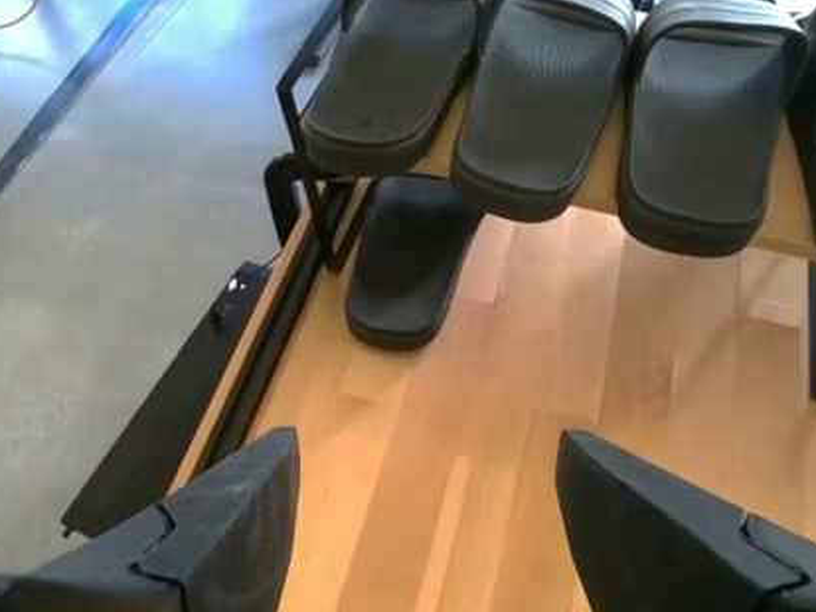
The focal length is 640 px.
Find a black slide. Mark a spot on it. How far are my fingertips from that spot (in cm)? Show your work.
Where the fingertips would meet: pixel (432, 456), depth ≈ 11.0 cm
Black slide: pixel (720, 42), depth ≈ 37.2 cm
Forward = object depth − fingertip depth = 37.2 − 11.0 = 26.2 cm
Right of the fingertips ≈ 19.4 cm
Down from the fingertips ≈ -19.7 cm
Distance = √(forward² + right² + down²) = √(26.2² + 19.4² + (-19.7)²) = 38.1 cm
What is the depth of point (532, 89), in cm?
37.5
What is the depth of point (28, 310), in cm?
156.7
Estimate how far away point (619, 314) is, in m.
0.509
